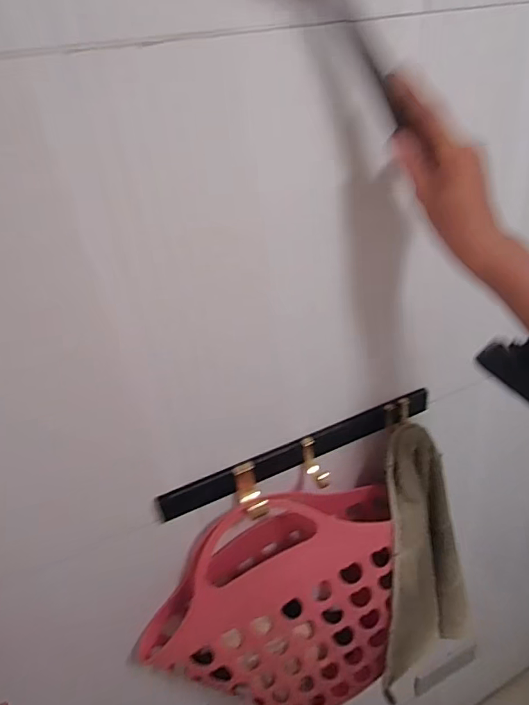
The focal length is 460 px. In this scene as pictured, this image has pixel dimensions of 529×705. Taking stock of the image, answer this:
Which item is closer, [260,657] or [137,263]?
[137,263]

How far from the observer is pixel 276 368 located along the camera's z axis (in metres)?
0.509

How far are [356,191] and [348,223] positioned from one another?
0.101 feet

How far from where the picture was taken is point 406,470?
0.568m

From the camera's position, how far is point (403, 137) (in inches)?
14.31

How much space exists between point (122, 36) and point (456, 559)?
72.6 cm

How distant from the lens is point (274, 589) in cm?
54.5

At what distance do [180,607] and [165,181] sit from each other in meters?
0.486

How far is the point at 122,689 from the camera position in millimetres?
672

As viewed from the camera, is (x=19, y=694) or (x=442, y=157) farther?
(x=19, y=694)

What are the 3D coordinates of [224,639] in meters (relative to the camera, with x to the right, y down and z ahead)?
(-0.045, 0.325, 0.551)

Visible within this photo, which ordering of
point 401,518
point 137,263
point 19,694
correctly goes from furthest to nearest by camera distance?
point 19,694 → point 401,518 → point 137,263

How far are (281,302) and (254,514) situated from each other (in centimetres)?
23.1

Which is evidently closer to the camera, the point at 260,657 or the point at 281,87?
the point at 281,87

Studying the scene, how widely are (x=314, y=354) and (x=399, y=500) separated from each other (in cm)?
21.0

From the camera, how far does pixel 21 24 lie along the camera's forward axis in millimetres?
288

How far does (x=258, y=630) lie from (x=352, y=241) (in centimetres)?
44.8

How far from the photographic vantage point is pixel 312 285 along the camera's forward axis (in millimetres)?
472

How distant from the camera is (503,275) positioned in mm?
351

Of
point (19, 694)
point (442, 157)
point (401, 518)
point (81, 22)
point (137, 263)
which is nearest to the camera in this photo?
point (81, 22)

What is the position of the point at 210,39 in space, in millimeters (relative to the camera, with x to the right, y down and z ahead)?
(-41, -238, 340)

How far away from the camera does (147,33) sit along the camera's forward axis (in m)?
0.325

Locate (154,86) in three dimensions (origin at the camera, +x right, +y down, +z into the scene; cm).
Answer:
(-8.3, -20.2, 34.3)
